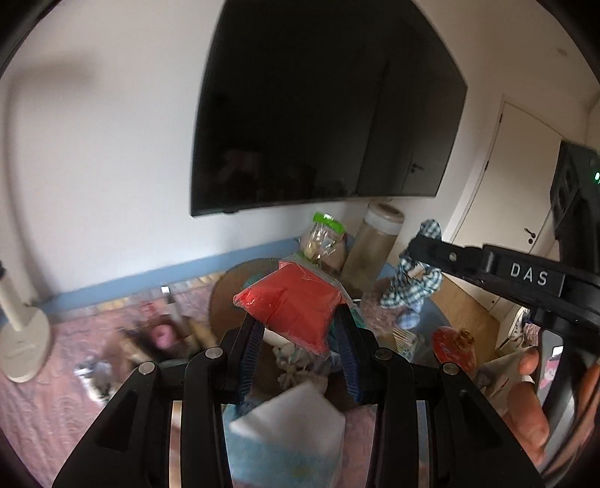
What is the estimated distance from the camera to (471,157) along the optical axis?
50.17 inches

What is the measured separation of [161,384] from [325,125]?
367 millimetres

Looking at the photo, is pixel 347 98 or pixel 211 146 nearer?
pixel 211 146

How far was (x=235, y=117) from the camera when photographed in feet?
0.779

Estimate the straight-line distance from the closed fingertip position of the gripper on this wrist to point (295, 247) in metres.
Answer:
0.437

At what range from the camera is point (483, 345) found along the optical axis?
4.561 feet

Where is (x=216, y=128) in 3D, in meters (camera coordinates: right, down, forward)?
(-0.095, -0.144, 0.232)

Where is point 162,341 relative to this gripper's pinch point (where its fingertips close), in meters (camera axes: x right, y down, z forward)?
(-0.108, 0.037, 0.021)

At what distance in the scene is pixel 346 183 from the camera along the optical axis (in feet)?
1.419

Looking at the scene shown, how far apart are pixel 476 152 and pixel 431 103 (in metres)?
1.409

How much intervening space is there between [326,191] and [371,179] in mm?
137

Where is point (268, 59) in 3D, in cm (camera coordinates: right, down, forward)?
(-3.5, -23.2, 20.8)

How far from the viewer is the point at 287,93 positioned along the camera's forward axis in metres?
0.253

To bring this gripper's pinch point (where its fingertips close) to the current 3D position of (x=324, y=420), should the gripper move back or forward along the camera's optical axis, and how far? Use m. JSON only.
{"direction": "forward", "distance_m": 0.029}

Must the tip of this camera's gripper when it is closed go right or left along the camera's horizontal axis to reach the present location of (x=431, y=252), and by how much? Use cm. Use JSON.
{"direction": "right", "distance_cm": 10.1}

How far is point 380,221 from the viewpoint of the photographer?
1.126 feet

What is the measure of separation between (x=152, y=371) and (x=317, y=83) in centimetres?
35.6

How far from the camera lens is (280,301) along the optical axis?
0.351 feet

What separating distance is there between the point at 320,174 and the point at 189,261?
30.2cm

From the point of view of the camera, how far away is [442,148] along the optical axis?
2.106ft

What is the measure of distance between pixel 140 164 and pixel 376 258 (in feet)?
1.354

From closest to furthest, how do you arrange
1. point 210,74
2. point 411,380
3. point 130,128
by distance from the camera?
1. point 411,380
2. point 210,74
3. point 130,128

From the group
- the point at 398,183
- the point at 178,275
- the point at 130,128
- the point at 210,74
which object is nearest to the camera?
the point at 210,74

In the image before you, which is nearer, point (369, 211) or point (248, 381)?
point (248, 381)

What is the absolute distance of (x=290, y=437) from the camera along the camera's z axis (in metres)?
0.165

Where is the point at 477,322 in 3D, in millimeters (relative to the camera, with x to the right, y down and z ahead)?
(1710, 675, 1629)

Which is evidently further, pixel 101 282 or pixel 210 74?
pixel 101 282
